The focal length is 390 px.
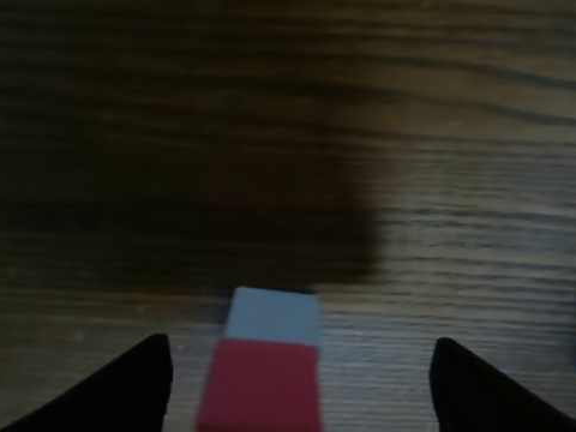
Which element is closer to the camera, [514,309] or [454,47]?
[454,47]

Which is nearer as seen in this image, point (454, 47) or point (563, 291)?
point (454, 47)

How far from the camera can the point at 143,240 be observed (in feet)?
0.394

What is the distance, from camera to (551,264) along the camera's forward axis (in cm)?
12.2

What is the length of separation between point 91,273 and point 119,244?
14 mm

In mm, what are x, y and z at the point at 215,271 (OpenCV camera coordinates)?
(-23, 18, 123)

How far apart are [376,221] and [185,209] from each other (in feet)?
0.189

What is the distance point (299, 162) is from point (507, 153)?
0.198ft

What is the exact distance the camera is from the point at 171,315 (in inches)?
5.05

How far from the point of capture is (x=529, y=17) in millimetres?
100

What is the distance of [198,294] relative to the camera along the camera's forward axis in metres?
0.126

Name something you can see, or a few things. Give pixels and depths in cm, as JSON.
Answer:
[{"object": "red cube", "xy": [261, 384], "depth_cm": 8.6}]

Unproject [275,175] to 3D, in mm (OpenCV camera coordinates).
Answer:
(-4, -12, 114)

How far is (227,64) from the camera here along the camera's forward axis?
10.4cm

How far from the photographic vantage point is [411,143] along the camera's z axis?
0.362 feet

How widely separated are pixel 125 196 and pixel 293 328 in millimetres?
62

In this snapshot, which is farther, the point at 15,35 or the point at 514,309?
the point at 514,309

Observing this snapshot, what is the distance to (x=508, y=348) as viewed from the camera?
0.133m
